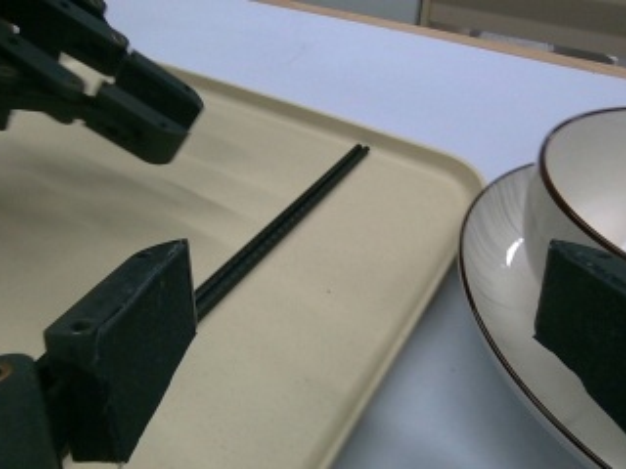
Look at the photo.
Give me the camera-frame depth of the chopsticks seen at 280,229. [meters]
0.210 meters

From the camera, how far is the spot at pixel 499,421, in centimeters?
14.2 centimeters

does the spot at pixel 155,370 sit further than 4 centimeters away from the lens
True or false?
true

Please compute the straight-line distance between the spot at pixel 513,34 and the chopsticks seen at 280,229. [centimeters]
137.5 centimeters

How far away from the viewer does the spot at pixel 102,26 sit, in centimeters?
20.1 centimeters

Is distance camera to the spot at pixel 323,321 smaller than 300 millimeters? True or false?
true

